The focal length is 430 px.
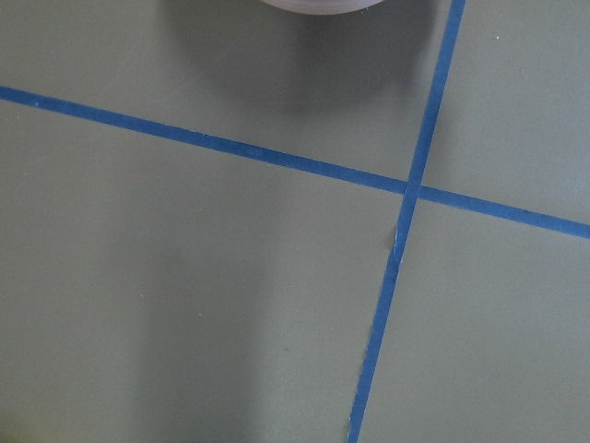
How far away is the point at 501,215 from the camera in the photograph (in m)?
0.321

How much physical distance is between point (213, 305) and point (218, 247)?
4.4 centimetres

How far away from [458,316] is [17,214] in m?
0.342

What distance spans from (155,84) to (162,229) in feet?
0.357

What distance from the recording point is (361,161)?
0.321 meters

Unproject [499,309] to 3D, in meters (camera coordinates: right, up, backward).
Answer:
(0.154, -0.068, -0.323)

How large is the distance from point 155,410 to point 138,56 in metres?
0.267

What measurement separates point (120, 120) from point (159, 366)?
188 millimetres

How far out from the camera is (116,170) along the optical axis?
32.1 centimetres

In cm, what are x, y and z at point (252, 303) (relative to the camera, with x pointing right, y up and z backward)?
(-3.3, -6.3, -32.3)

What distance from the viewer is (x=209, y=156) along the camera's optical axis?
0.321m

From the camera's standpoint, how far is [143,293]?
32.2 centimetres

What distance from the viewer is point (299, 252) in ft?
1.056

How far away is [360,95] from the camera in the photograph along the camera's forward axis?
12.60 inches

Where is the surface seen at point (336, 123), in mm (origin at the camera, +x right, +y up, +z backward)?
(31, 73, -320)

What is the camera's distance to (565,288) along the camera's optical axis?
0.323 metres

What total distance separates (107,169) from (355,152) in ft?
0.614

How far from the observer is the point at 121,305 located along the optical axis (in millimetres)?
322
